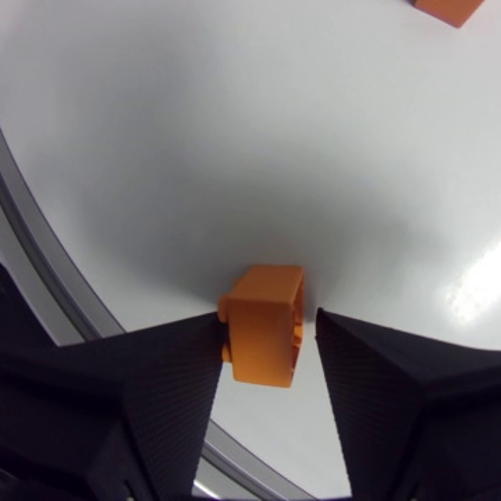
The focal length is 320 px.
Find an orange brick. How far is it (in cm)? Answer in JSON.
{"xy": [260, 319], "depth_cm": 9.5}
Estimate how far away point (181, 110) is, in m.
0.11
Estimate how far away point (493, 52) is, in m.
0.08
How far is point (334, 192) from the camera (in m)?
0.11
